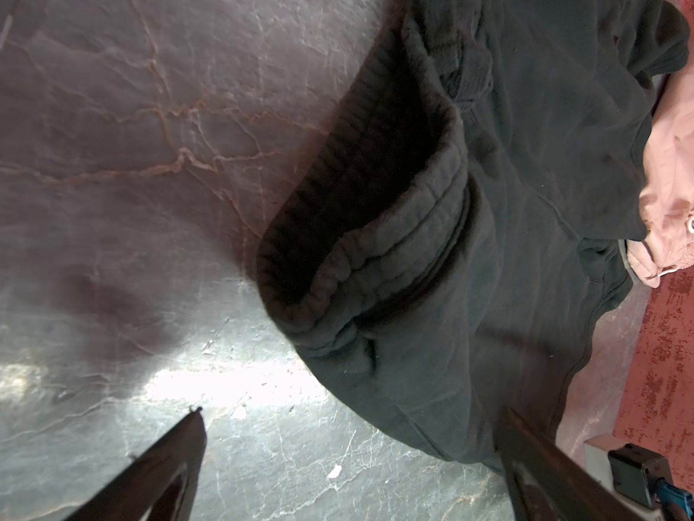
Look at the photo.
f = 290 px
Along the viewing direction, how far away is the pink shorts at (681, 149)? Estimated at 43.3 centimeters.
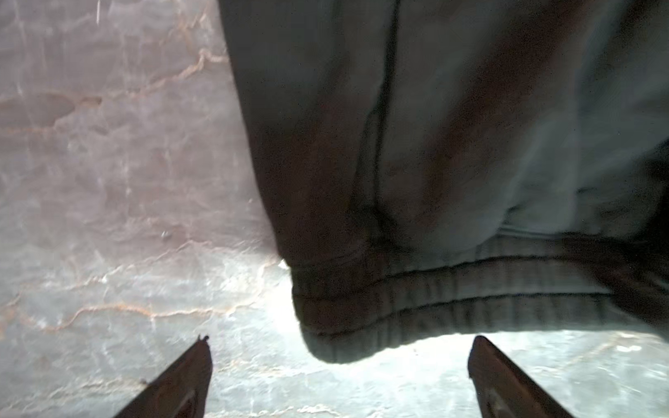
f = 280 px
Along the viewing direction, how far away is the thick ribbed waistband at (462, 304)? Estimated at 13.0 centimeters.
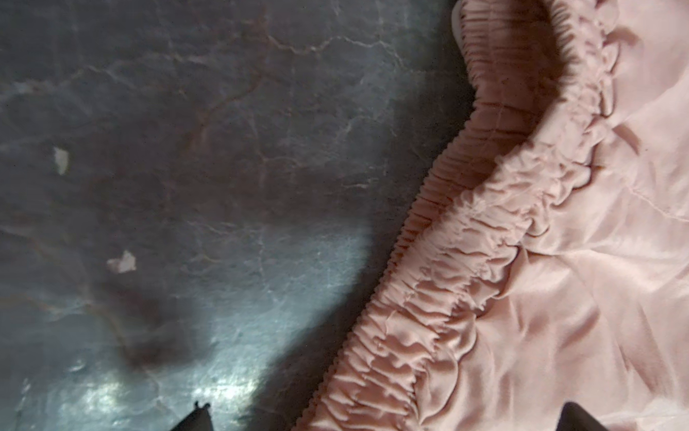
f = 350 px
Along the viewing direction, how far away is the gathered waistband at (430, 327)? Estimated at 12.2 centimeters.
